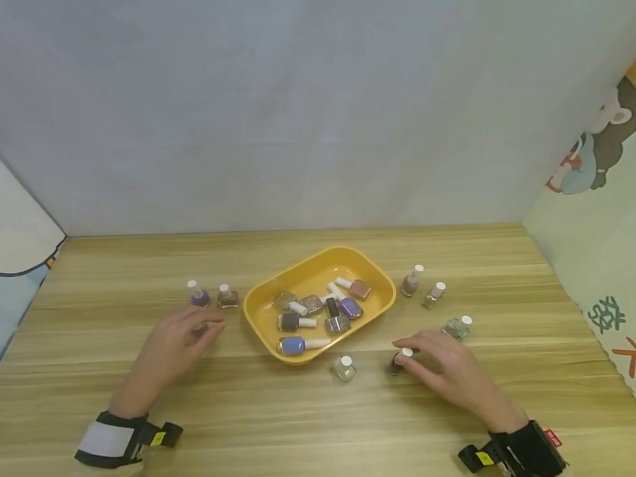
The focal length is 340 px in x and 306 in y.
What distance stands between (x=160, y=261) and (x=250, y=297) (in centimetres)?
21.1

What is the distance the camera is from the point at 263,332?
1.884 ft

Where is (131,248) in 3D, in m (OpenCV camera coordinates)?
(-0.387, 0.023, 0.679)

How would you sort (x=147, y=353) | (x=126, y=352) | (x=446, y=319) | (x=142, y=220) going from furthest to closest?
(x=142, y=220) → (x=446, y=319) → (x=126, y=352) → (x=147, y=353)

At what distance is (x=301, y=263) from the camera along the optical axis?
63.5 centimetres

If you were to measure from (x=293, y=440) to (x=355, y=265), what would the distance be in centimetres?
32.9

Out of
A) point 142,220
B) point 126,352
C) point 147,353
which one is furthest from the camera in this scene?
point 142,220

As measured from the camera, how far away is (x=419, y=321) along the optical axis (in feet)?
2.001

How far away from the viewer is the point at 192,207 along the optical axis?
66.2 centimetres

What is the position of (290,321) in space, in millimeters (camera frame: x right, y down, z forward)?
(-48, 158, 579)

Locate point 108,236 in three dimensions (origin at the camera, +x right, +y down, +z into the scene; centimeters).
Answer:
(-45.2, -0.4, 70.4)

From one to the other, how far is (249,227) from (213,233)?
0.263 feet

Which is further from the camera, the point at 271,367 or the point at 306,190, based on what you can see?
the point at 306,190

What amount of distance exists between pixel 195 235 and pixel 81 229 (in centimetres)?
23.7

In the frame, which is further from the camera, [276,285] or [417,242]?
[417,242]

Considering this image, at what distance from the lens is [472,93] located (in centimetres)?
55.3

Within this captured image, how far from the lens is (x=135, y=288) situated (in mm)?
606

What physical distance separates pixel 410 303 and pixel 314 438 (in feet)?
0.970

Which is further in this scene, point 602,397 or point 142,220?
point 142,220

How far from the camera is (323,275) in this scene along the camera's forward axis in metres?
0.640

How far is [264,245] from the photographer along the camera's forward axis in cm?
70.2

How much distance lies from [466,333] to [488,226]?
31.3 cm

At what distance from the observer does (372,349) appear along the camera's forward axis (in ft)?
1.864
